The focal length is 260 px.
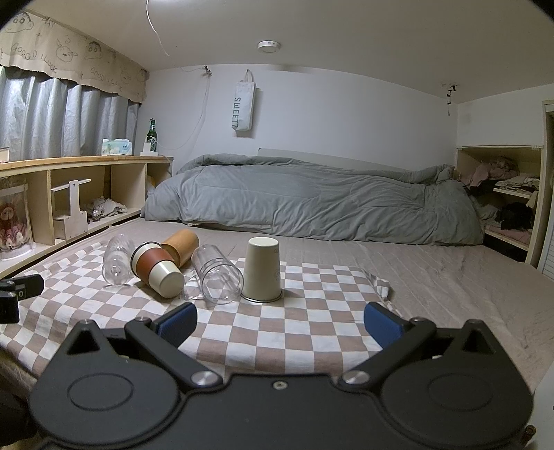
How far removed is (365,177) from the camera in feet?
4.640

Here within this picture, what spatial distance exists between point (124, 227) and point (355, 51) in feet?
4.717

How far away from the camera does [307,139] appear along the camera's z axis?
1.490 meters

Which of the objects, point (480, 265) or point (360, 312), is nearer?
point (360, 312)

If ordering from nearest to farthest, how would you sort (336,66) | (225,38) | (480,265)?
(480,265), (225,38), (336,66)

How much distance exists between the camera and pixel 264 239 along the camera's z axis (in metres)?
0.478

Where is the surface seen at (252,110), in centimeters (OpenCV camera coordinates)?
(-18.1, -75.9, 136.1)

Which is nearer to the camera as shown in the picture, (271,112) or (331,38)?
(331,38)

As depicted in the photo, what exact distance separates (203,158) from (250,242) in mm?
1145

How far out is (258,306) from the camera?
43.7cm

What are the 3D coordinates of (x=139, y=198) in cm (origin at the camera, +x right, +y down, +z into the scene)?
(-78.3, -22.6, 123.1)

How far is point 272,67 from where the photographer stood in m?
1.354

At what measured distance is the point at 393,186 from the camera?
137.4cm

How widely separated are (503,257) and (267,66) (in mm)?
1766

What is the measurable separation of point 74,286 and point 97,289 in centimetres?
5.9

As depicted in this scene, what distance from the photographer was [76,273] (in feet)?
1.429

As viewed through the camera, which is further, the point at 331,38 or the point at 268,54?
the point at 268,54

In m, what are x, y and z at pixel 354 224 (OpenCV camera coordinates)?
(0.347, -0.079, 1.220)

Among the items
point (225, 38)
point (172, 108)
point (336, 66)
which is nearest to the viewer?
point (225, 38)

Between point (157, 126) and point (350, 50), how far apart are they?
1.284 meters

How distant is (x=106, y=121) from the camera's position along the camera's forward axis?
3.674 ft

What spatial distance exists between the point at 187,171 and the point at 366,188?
3.234 feet

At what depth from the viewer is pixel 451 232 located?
1165mm
